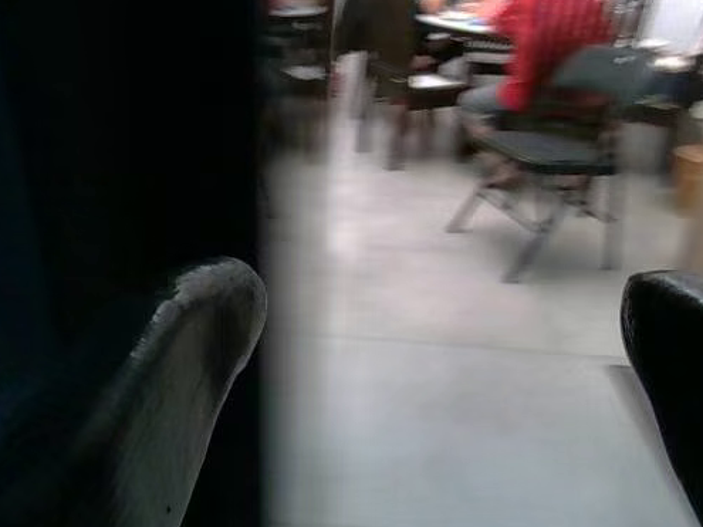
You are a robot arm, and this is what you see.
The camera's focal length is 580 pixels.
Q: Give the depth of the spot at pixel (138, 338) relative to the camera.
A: Close to 2.7 inches.
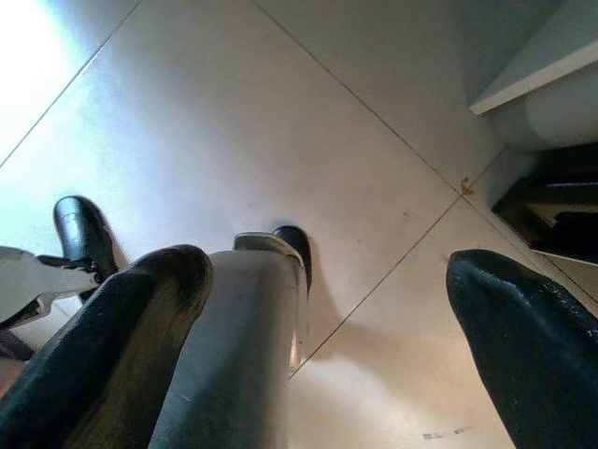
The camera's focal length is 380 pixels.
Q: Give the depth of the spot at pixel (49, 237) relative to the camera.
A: Close to 24.9 inches.
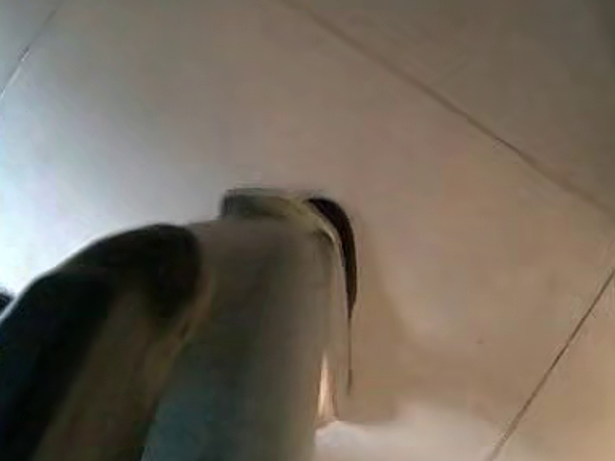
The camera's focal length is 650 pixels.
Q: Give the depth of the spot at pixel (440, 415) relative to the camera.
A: Close to 25.4 inches.
